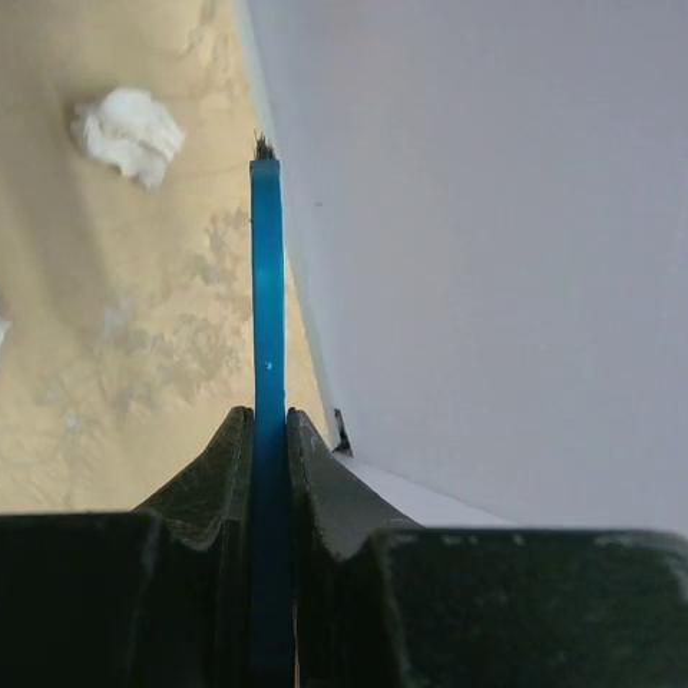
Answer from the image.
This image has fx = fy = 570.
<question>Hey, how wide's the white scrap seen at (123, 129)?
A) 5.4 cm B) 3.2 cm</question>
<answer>A</answer>
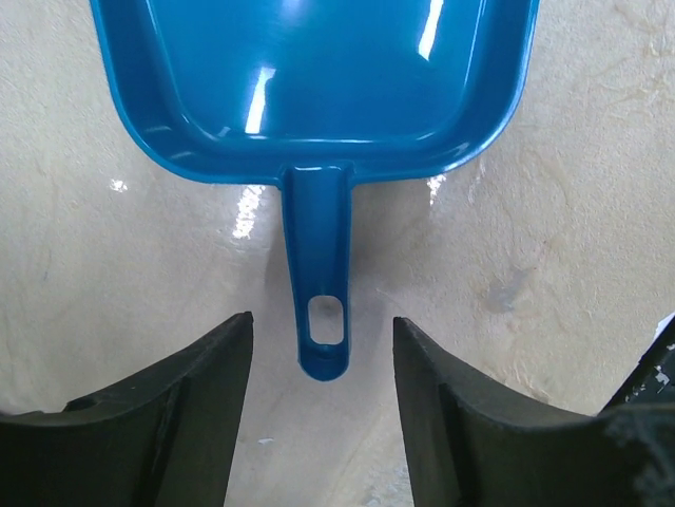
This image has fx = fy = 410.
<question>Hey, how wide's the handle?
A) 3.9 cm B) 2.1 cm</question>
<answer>B</answer>
